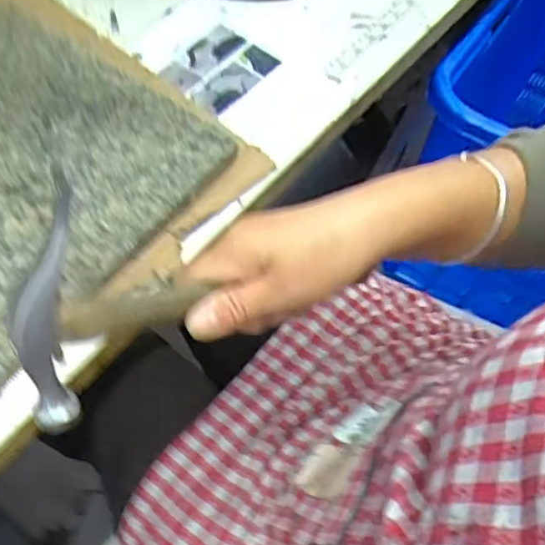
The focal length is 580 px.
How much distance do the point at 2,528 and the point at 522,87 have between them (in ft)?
4.024

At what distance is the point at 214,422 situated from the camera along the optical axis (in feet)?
1.641

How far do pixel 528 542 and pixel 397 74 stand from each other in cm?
58.5

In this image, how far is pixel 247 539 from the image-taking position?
420mm

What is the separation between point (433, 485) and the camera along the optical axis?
0.258m

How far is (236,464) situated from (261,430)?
43 millimetres

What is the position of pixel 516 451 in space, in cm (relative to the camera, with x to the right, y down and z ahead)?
(9.2, 7.0, 23.4)

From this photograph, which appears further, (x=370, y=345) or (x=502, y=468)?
(x=370, y=345)

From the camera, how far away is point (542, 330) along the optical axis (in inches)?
10.77

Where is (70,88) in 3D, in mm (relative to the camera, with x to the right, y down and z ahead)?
(-187, -165, 545)

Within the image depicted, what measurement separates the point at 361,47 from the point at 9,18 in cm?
35.8

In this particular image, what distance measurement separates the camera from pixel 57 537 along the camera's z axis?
97.2 cm

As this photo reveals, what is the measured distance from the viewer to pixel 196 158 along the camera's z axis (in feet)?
1.732

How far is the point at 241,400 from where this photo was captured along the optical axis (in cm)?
51.5

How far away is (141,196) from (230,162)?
94mm

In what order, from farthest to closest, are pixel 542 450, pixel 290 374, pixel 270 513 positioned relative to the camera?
pixel 290 374 > pixel 270 513 > pixel 542 450

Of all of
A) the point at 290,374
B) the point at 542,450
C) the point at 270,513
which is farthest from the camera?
the point at 290,374

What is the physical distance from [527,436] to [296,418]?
11.10 inches

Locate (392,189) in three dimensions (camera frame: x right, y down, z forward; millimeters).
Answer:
(65, -44, 369)

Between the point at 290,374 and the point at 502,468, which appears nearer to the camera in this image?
the point at 502,468

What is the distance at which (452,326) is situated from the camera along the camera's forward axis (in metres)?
0.595

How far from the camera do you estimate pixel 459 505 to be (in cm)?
23.6
